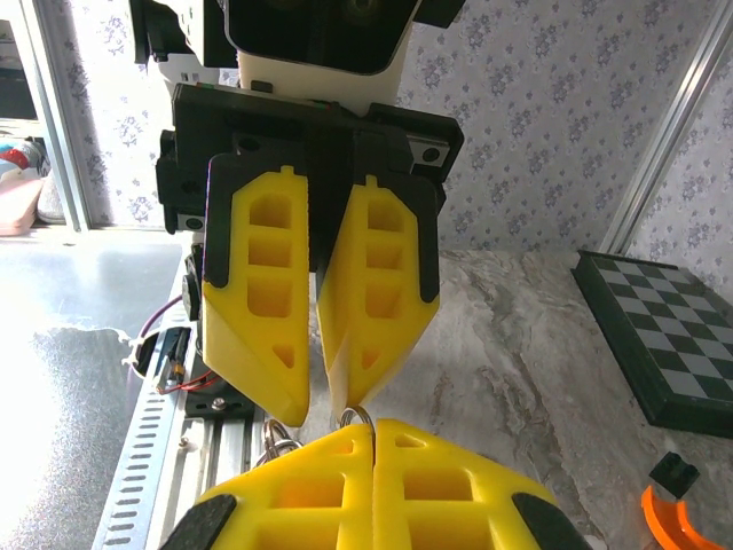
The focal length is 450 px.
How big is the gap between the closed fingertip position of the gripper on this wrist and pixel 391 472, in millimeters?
24

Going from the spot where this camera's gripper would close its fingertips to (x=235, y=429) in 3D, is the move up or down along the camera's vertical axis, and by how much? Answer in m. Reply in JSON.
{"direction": "down", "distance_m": 0.120}

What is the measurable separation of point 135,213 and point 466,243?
1.992ft

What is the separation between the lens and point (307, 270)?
11.4cm

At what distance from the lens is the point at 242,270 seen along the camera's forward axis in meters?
0.109

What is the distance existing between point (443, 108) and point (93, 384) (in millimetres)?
631

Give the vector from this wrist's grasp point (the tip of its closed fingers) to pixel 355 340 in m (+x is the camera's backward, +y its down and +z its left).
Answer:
(-0.019, -0.019, 0.004)

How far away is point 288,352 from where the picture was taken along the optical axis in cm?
10.8

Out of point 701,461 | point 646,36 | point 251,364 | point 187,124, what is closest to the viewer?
point 251,364

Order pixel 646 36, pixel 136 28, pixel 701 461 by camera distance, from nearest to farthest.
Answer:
pixel 136 28 < pixel 701 461 < pixel 646 36

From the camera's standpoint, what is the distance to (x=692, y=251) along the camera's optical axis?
0.795 meters

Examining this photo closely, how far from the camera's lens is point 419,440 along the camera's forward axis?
0.082 meters

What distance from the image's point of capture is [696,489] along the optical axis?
45.7cm

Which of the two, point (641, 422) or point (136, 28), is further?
point (641, 422)

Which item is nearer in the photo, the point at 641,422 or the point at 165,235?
the point at 641,422

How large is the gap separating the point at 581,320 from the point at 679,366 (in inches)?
5.96

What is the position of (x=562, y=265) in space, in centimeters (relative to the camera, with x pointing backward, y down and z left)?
(-83.0, -1.9, -36.3)

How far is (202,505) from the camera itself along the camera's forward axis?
0.062 meters

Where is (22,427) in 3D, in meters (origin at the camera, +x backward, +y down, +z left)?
(-0.422, 0.145, 0.329)

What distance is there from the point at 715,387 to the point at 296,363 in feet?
2.032

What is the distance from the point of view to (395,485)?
6.7 cm

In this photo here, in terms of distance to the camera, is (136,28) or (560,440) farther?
(560,440)

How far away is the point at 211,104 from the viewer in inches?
4.92

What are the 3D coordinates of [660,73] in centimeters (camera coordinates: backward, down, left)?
(-76.8, -35.0, -50.7)

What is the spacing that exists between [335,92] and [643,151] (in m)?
0.904

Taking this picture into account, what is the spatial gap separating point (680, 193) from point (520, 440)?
0.625 metres

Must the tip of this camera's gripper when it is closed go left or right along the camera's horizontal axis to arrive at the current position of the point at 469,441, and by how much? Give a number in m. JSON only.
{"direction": "right", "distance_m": 0.106}
